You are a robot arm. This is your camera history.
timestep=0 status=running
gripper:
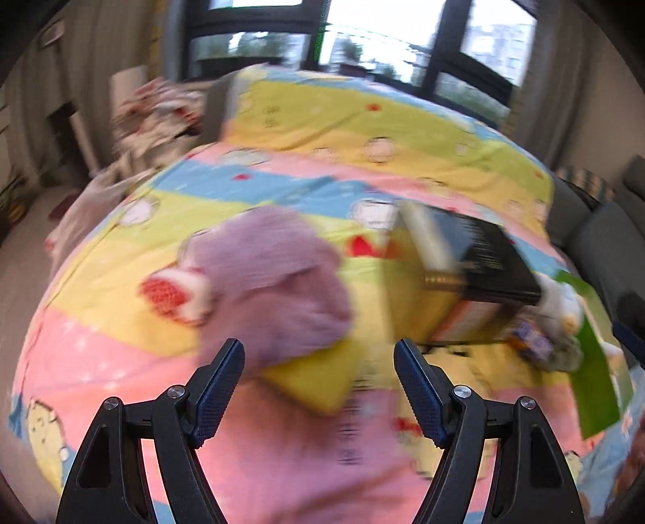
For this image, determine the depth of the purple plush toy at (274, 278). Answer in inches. 7.9 in
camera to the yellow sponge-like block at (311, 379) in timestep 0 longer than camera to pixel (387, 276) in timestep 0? no
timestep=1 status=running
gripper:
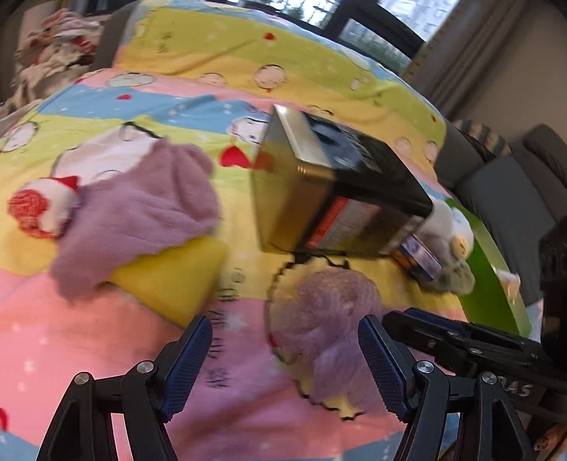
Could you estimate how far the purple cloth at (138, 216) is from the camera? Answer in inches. 5.5 in
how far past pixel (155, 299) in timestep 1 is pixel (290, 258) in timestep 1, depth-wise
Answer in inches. 3.7 in
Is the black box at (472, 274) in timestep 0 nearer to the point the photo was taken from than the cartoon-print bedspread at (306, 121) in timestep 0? yes
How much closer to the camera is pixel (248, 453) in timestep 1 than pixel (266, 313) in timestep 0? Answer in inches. 3.4 in
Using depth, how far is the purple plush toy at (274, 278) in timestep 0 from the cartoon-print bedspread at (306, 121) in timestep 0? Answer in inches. 17.9 in
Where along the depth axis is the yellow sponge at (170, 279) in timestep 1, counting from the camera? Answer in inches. 5.1 in
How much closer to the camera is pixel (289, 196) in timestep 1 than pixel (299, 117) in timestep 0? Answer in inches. 12.7 in
